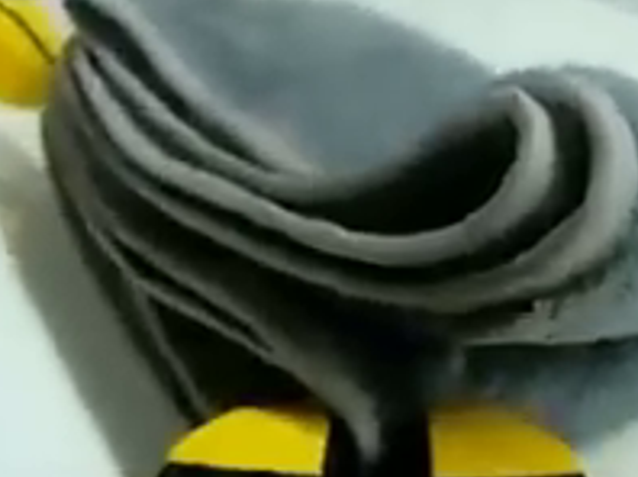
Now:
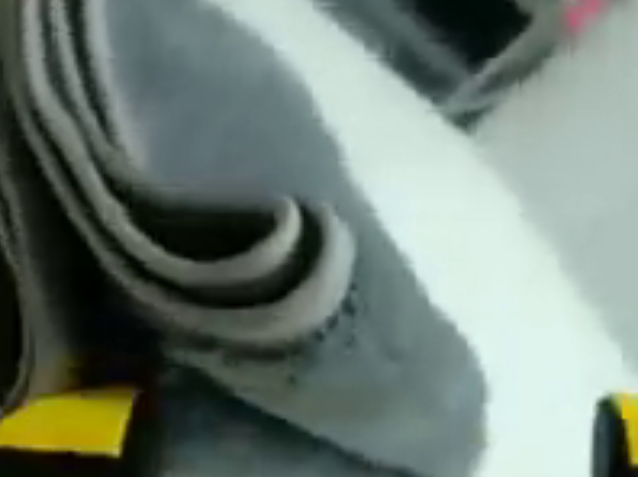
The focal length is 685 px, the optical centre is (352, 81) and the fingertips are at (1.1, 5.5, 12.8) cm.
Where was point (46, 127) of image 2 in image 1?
[186, 192]
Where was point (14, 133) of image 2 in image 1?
[162, 225]
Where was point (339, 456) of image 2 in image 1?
out of view
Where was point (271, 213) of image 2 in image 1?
[508, 122]
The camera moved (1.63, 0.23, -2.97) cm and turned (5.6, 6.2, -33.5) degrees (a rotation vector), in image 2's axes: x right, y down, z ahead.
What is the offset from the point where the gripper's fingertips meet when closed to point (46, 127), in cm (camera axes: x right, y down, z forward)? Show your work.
Match in image 1: (186, 192)
Lens distortion: too large to triangulate
Depth by eye ≈ 16.3 cm
Right of the camera ≈ -7.8 cm
Down from the camera ≈ 1.2 cm
Offset = (right, down, depth) − fingertips = (-7.8, 1.2, 16.3) − (1.1, 5.5, 12.8) = (-8.9, -4.3, 3.5) cm
Between the fingers? no
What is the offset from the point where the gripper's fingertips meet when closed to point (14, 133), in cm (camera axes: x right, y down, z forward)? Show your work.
Match in image 1: (162, 225)
Lens distortion: too large to triangulate
Depth by eye ≈ 16.6 cm
Right of the camera ≈ -9.0 cm
Down from the camera ≈ 1.4 cm
Offset = (right, down, depth) − fingertips = (-9.0, 1.4, 16.6) − (1.1, 5.5, 12.8) = (-10.1, -4.1, 3.8) cm
Between the fingers? no
